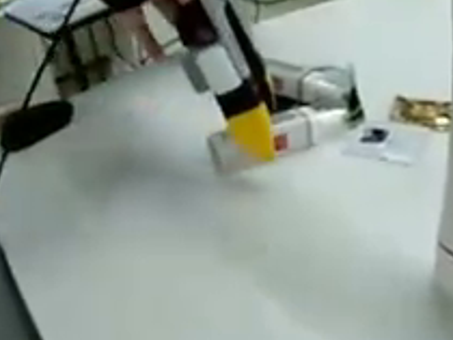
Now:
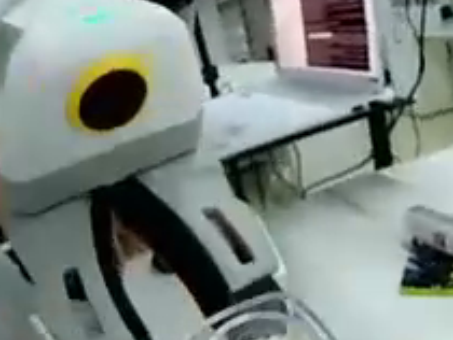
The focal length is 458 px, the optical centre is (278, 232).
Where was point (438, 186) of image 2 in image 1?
[278, 43]
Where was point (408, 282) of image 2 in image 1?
hidden
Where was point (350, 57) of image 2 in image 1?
out of view
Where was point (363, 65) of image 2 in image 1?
out of view
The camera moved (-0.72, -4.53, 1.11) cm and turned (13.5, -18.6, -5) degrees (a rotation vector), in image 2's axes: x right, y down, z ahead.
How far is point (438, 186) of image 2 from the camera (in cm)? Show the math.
Same point in image 1: (278, 43)
Lens distortion: too large to triangulate
Depth ≈ 59.8 cm
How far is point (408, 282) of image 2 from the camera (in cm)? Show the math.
Same point in image 1: hidden, so can't triangulate
Depth ≈ 41.3 cm
